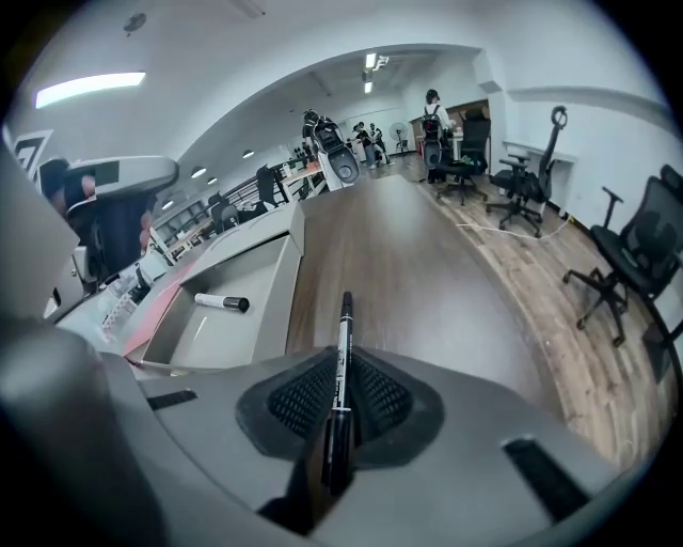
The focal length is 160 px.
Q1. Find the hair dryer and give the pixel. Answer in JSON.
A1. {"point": null}

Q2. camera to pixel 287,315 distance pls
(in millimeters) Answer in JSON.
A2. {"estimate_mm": 158}

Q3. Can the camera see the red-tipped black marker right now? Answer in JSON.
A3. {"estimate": false}

